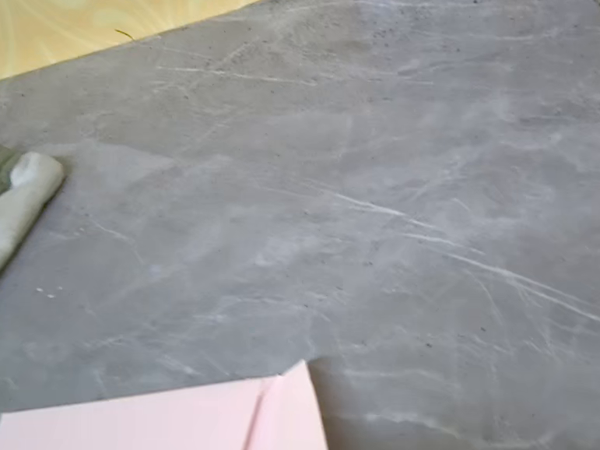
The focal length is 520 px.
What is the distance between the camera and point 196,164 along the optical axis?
315 mm

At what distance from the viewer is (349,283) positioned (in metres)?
0.222

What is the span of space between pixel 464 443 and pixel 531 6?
28.3 centimetres

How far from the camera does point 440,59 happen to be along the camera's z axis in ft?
1.055

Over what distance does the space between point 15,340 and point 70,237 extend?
58 millimetres

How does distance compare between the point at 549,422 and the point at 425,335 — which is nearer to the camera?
the point at 549,422

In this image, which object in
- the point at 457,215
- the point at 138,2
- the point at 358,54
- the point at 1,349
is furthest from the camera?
the point at 138,2

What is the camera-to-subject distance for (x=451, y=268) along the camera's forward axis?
0.682 ft

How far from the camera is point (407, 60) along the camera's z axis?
331mm

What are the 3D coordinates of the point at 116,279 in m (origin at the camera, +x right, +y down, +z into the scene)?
(-0.079, 0.026, 0.267)

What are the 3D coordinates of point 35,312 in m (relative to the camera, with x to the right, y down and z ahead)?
(-0.112, 0.039, 0.267)

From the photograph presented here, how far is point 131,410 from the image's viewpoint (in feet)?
0.691

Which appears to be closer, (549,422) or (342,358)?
(549,422)

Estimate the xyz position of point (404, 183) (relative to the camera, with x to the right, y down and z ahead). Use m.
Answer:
(0.052, -0.018, 0.254)

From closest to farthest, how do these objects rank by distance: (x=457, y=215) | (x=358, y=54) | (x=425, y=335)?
1. (x=425, y=335)
2. (x=457, y=215)
3. (x=358, y=54)

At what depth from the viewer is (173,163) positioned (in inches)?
12.70

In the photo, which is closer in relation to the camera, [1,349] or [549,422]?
[549,422]

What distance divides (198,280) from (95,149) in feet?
0.464

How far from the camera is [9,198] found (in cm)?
32.4

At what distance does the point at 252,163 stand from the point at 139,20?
9.06 inches

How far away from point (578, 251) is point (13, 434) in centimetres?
22.6

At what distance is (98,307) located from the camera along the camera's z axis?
0.258 metres

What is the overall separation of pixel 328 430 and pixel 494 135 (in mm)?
161
